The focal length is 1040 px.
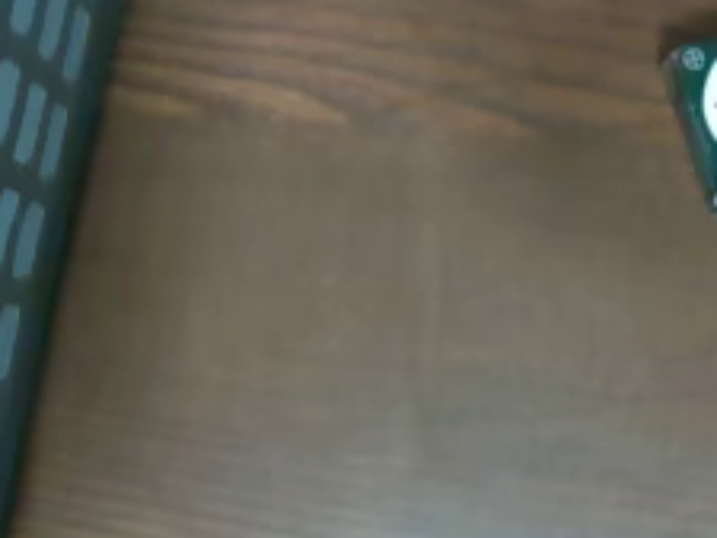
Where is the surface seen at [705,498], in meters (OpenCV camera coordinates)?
(0.128, 0.084, 0.365)

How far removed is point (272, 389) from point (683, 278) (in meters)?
0.162

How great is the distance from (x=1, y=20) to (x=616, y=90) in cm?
21.7

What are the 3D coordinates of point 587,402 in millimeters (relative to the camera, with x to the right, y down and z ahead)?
(86, 50, 379)

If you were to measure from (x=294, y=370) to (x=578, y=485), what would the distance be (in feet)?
0.380

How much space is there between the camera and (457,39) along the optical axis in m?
0.411

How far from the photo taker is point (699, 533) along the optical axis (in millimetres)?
363

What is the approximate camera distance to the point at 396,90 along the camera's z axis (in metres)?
0.412

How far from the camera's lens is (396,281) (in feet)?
1.311

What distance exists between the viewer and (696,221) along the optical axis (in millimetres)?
382

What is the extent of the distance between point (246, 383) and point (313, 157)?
3.62 inches

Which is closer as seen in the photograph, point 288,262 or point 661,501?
point 661,501

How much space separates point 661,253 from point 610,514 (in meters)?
0.100

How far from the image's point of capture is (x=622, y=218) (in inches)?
15.26

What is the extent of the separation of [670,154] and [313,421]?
17.0 cm

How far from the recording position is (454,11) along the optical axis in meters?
0.414

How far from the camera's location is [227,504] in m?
0.397

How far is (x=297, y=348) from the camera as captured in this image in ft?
1.320

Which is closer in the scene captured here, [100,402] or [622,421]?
[622,421]

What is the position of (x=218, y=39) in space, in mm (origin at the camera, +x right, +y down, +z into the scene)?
(-54, -92, 430)
